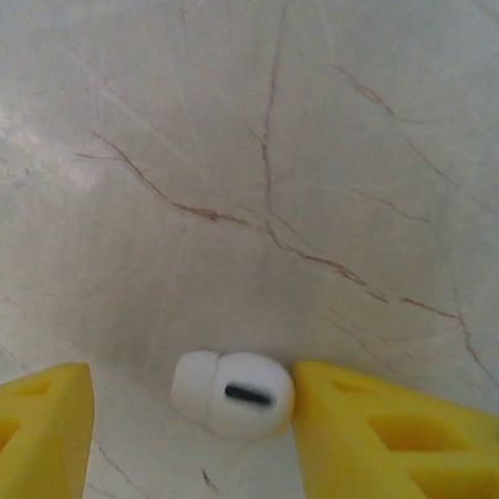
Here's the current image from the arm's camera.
Not the length, the width: how wide is the white earbud @ <234, 395> (m)?
About 0.014 m, judging by the image.
What is the true length of the white earbud @ <234, 395>, not its size in pixels (m)?
It's about 0.022 m long.
Depth estimate for the white earbud @ <234, 395>, please. Report lengths in m.
I'd say 0.084 m.
